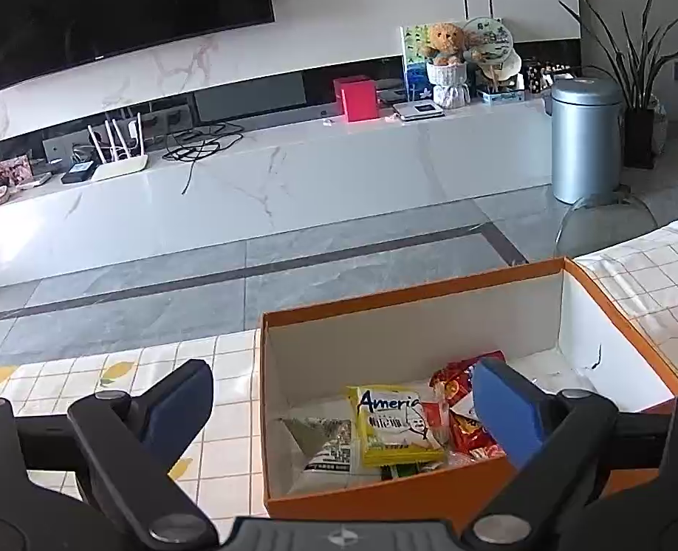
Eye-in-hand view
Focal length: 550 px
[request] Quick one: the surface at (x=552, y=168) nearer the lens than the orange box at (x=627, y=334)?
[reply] nope
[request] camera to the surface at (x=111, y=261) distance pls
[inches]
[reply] 72.1 in
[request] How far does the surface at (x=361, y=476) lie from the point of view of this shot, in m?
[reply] 0.385 m
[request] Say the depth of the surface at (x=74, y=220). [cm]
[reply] 173.7 cm
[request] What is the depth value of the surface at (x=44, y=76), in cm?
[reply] 162.6 cm
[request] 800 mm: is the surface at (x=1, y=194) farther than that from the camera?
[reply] yep
